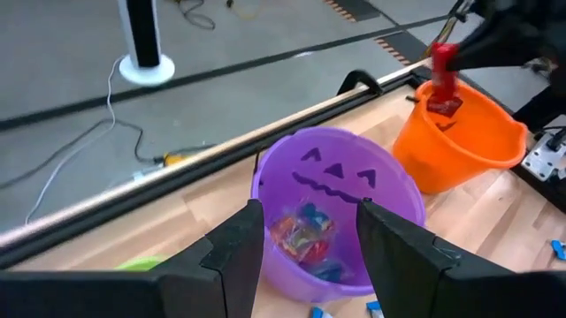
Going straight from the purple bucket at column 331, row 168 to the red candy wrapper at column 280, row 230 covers 0.103 m.
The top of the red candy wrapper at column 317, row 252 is 0.023 m above the table.
